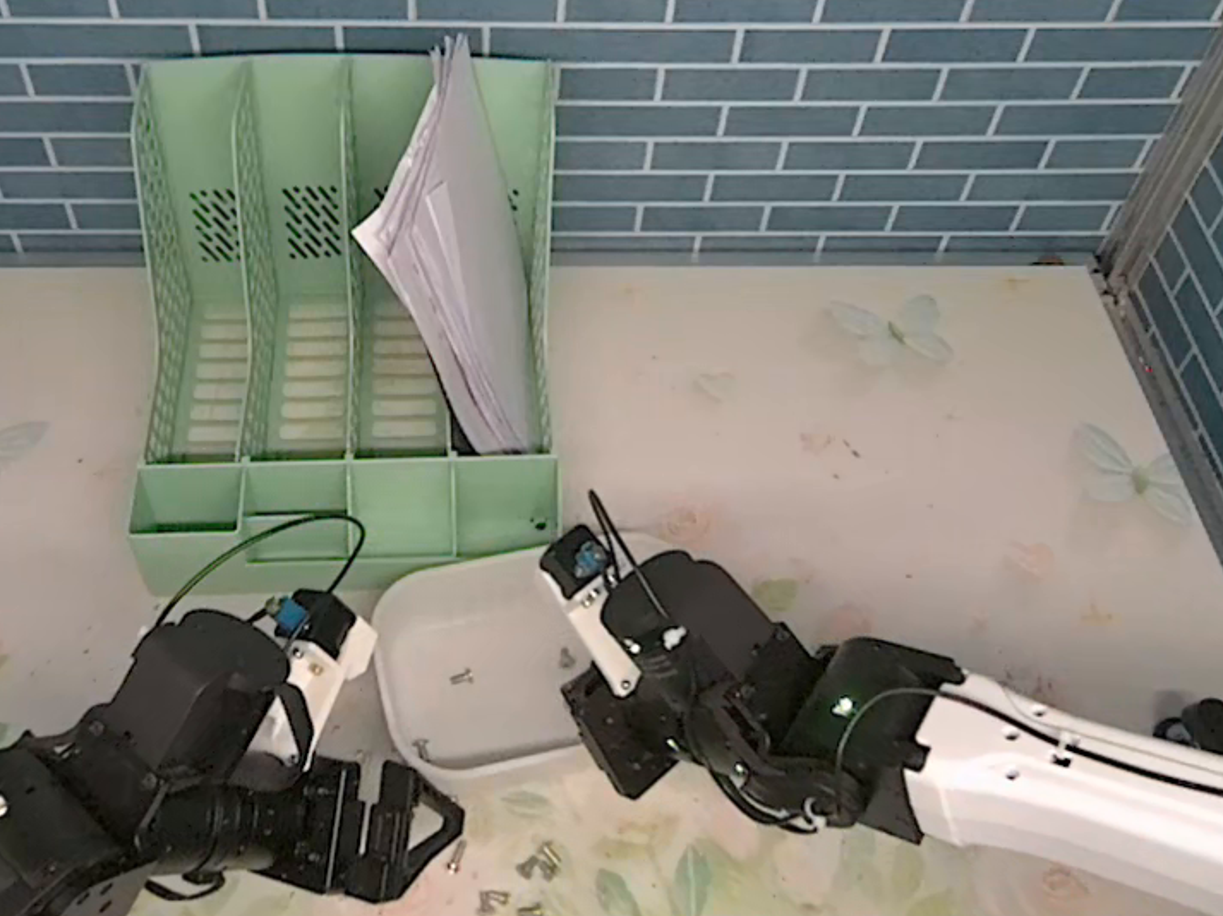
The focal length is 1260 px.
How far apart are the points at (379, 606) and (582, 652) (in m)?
0.162
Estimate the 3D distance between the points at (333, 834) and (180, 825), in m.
0.081
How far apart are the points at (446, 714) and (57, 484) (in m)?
0.394
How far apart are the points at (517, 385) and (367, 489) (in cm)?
18.0
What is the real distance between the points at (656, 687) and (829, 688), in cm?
8.6
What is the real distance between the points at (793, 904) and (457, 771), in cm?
24.6
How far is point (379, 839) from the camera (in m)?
0.634
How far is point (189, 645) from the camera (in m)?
0.566
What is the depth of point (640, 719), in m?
0.707
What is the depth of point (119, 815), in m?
0.553
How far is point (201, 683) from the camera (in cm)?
54.5
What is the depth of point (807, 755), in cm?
57.4
